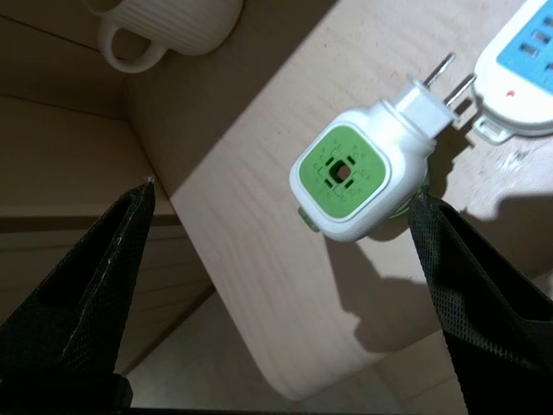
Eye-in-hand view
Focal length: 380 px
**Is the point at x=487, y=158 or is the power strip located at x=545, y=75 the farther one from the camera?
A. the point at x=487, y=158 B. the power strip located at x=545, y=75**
A

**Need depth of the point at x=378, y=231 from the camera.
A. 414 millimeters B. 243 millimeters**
B

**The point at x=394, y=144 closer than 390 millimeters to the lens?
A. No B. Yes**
B

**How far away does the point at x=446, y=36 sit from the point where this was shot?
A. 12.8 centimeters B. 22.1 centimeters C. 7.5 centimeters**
B

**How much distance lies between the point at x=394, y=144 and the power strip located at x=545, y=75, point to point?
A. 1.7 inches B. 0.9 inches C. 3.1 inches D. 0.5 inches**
C

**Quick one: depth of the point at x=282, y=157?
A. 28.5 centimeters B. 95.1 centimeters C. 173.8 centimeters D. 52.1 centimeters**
A

